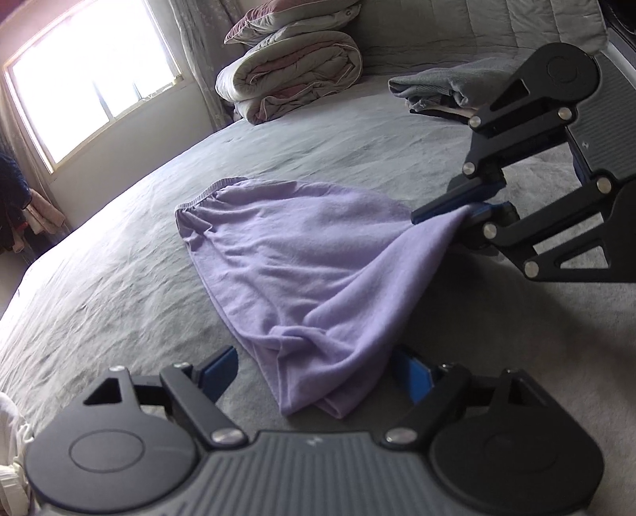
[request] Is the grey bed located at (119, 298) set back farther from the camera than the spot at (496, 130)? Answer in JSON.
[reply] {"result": true}
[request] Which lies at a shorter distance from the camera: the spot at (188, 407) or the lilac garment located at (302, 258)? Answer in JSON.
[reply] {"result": "spot at (188, 407)"}
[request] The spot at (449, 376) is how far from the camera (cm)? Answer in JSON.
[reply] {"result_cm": 9}
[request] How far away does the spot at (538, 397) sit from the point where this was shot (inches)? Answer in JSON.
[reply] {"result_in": 3}
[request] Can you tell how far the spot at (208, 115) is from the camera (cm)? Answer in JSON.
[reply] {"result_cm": 204}
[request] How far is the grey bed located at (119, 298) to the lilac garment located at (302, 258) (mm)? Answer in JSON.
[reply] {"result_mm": 269}
